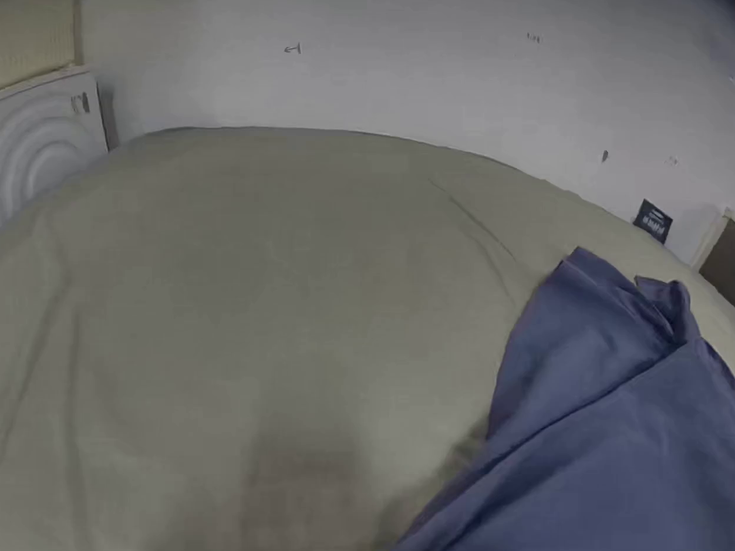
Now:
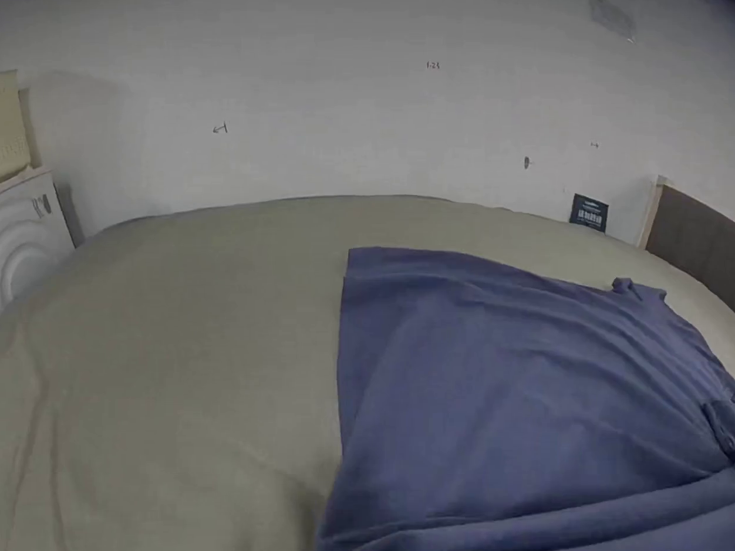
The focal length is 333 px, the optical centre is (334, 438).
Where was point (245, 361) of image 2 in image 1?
[351, 278]
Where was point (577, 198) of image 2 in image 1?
[646, 204]
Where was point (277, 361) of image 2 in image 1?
[393, 287]
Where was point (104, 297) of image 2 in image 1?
[148, 191]
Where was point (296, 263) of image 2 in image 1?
[388, 190]
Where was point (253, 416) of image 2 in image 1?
[373, 347]
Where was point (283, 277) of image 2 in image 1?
[378, 200]
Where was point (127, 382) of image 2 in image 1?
[184, 280]
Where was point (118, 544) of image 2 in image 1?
[172, 504]
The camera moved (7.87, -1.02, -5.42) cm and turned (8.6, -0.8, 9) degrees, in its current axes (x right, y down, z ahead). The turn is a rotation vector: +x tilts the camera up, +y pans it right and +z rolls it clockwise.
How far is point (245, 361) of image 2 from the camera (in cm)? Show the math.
In image 1: (351, 278)
Lens distortion: too large to triangulate
Estimated depth ≈ 28.3 cm
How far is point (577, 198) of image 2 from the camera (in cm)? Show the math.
In image 1: (646, 204)
Lens distortion: too large to triangulate
Estimated depth ≈ 77.0 cm
